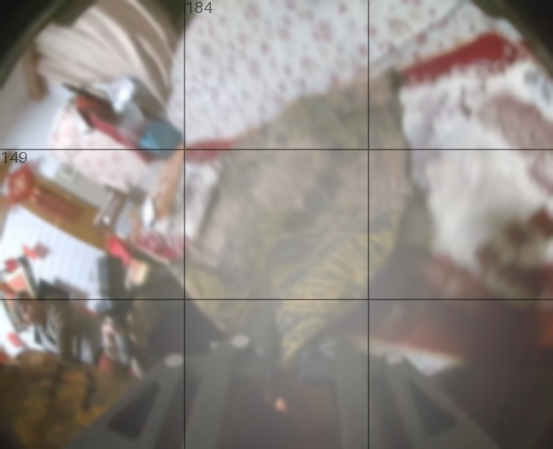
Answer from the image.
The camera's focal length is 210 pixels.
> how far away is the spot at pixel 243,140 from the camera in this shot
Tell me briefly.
Around 20.4 in.
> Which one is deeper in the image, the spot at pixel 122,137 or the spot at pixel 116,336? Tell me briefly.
Farther: the spot at pixel 122,137
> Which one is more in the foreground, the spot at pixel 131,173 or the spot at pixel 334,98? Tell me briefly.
The spot at pixel 334,98 is the nearer one.
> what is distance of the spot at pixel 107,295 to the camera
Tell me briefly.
Looks like 11.6 in.
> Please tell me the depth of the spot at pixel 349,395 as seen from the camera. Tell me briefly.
2.0 in.
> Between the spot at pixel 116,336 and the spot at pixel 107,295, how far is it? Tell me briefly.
Approximately 3.1 in.
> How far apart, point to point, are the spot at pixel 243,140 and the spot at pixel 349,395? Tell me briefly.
Looks like 22.8 in.
